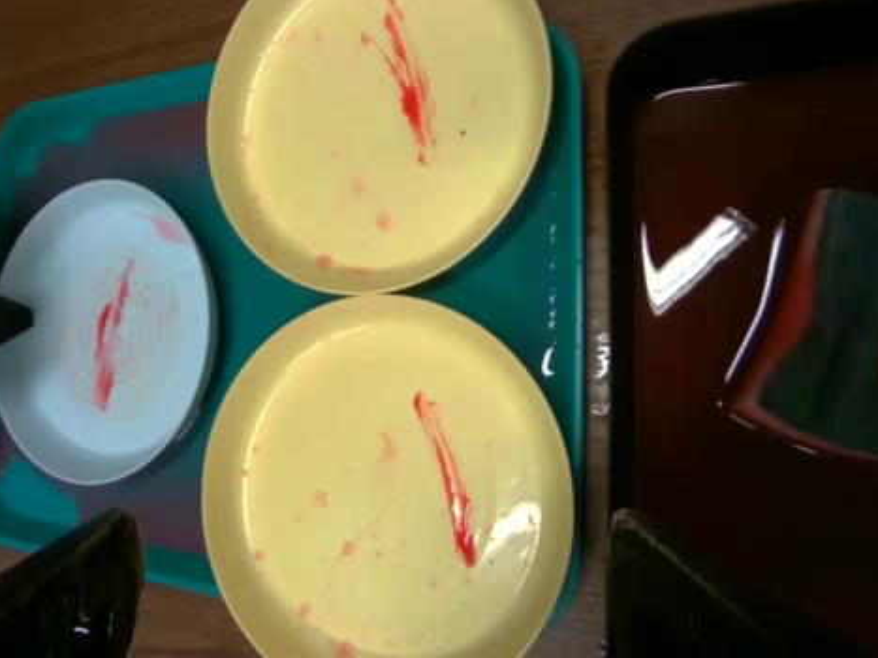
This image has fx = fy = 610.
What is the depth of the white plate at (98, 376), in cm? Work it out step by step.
Physical size ~ 19.1 cm
Edges: (86, 484), (120, 181)
Size in pixels = sqrt((120 - 86)**2 + (484 - 181)**2) = 305 px
Distance from the camera = focal length * physical size / size in pixels = 610 * 19.1 / 305 = 38.2 cm
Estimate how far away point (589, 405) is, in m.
0.271
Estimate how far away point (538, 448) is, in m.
0.266
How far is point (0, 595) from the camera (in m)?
0.065
